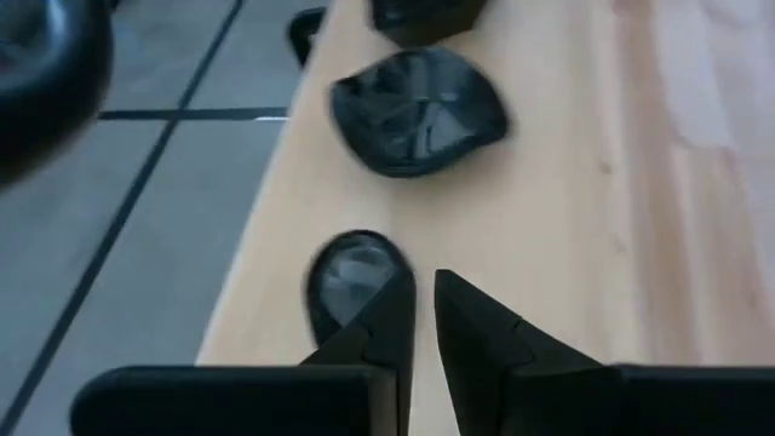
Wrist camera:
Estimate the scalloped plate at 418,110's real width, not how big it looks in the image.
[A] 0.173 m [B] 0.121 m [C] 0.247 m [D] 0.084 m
D
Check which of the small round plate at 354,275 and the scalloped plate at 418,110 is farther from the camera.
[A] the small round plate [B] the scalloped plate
B
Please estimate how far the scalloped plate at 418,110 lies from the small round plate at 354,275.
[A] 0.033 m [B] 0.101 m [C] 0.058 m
B
